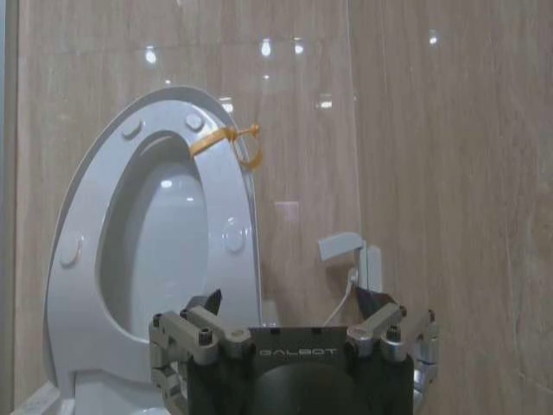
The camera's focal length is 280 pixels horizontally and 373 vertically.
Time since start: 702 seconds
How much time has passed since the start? 702 seconds
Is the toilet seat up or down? The toilet seat is up.
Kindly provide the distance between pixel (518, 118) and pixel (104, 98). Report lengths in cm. 100.0
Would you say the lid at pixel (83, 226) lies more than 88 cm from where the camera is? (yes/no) no
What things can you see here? There is a toilet, an orange strap, a white fitting on the wall, a tan wall and a gripper.
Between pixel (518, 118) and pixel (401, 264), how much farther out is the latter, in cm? 28.8
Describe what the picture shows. A robot gripper is in front of a white toilet with its seat raised, against a shiny tan wall in a bathroom.
